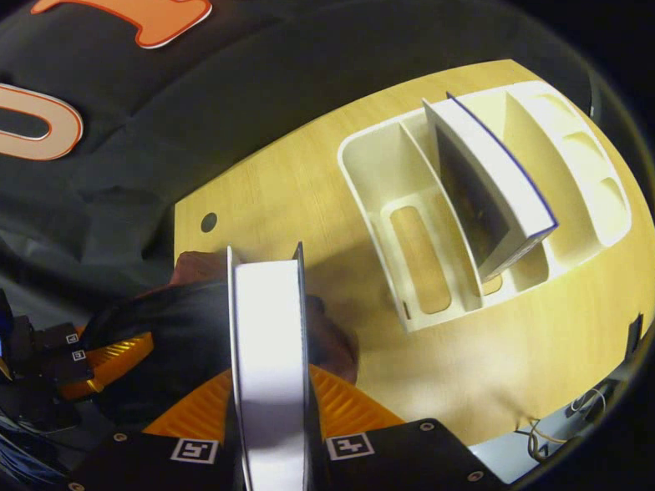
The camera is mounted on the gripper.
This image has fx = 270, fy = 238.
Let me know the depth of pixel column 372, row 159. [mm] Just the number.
312

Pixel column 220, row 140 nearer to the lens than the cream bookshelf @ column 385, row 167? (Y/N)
N

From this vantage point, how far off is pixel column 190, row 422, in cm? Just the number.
7.0

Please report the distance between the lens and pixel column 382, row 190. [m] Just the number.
0.381

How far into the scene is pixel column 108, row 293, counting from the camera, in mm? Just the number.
526

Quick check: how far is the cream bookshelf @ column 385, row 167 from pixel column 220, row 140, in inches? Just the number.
13.9

